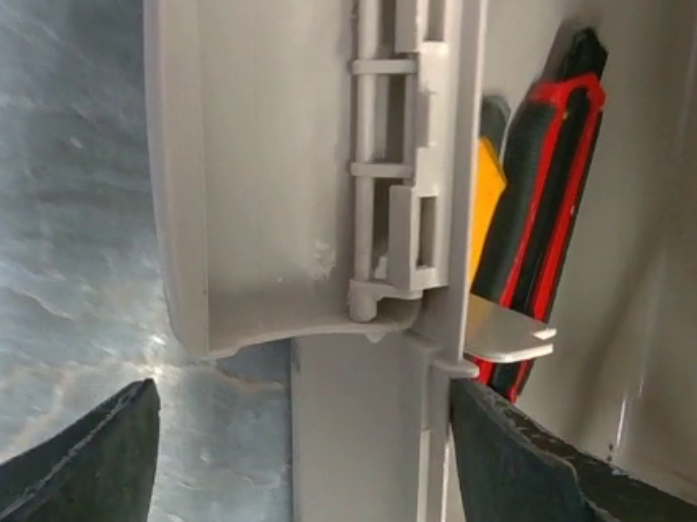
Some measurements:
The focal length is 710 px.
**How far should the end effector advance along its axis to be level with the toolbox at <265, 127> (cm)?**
3 centimetres

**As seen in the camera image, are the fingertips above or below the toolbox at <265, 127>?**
below

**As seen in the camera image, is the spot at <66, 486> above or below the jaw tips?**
below

